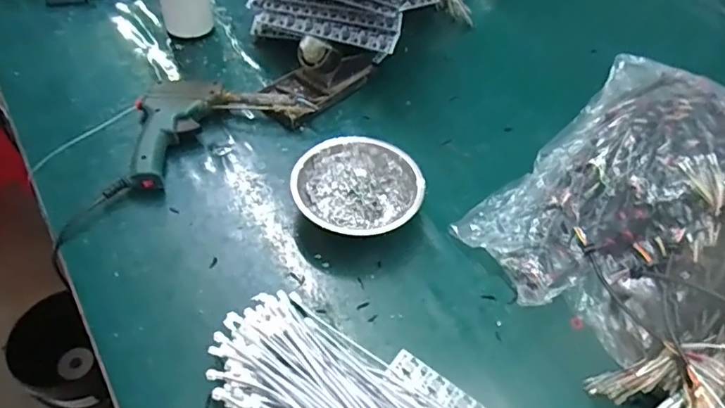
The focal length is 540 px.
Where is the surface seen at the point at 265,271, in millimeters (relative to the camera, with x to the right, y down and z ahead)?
(-93, 64, 513)

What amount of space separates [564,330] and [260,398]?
0.909 ft

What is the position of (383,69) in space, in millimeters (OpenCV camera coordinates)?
(27, -177, 706)

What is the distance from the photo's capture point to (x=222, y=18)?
78.5 cm

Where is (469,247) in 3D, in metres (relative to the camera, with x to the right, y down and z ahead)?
(0.107, 0.043, 0.538)

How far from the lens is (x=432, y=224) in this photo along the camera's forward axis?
1.829 feet

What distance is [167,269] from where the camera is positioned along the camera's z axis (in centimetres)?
50.6

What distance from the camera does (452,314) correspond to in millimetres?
493

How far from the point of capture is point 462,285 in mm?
514

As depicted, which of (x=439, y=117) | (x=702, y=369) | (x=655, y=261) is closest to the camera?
(x=702, y=369)

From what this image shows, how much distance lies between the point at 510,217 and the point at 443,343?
0.15m

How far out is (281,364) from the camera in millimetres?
426

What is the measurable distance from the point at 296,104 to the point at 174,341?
305 mm

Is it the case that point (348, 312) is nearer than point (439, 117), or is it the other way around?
point (348, 312)

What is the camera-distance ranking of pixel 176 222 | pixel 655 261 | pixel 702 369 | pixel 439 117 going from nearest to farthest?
pixel 702 369
pixel 655 261
pixel 176 222
pixel 439 117

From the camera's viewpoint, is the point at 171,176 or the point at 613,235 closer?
the point at 613,235

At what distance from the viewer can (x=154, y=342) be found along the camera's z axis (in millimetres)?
457

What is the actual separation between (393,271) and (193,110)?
30.0 centimetres

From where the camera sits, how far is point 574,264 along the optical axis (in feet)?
1.71

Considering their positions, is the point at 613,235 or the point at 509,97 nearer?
the point at 613,235

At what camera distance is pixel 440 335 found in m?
0.48

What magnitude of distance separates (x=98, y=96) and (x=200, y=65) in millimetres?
131

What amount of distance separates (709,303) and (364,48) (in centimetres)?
45.4
